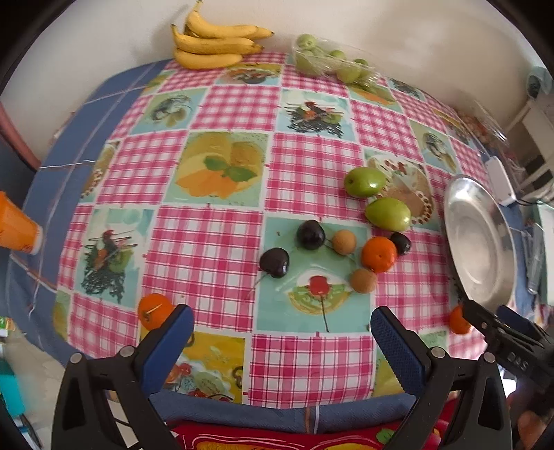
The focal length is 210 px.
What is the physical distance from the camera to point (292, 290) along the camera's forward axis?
201mm

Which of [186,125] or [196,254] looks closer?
[196,254]

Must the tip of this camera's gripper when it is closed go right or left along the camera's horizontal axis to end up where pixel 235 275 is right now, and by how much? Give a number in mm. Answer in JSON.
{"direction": "left", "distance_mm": 44}

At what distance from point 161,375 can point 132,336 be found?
0.588 ft

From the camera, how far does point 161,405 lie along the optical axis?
15.2 cm

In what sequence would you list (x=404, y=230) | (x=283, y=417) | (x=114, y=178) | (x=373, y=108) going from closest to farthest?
(x=283, y=417) → (x=404, y=230) → (x=114, y=178) → (x=373, y=108)

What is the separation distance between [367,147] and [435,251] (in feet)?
0.526

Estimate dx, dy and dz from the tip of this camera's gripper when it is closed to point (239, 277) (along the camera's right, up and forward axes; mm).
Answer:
(-40, 1, 75)

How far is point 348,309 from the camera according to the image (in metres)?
0.195

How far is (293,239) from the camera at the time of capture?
216 mm

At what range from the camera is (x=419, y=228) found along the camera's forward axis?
0.217 metres

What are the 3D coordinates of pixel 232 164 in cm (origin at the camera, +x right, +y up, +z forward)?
(-5.8, 9.6, 24.2)

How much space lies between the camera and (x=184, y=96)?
11.26 inches

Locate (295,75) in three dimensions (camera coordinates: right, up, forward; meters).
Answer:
(0.027, 0.303, 0.293)

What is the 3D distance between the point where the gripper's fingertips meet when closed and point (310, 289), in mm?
77

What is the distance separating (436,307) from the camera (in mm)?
191

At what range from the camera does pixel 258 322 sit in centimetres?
19.3

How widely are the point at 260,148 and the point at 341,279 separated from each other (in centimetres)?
18.2

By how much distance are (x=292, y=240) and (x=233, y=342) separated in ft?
0.389

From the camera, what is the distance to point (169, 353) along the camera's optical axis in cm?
7.6

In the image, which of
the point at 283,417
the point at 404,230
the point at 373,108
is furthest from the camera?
the point at 373,108

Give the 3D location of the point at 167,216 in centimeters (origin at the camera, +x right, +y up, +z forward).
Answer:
(-13.3, 3.2, 22.5)

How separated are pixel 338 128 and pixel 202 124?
19.7 cm

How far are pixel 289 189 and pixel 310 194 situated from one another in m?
0.024

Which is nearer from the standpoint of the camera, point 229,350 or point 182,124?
point 229,350

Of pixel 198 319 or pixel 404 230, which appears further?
pixel 404 230

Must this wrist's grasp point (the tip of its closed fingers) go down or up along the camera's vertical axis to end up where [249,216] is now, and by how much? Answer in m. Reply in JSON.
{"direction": "up", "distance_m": 0.063}
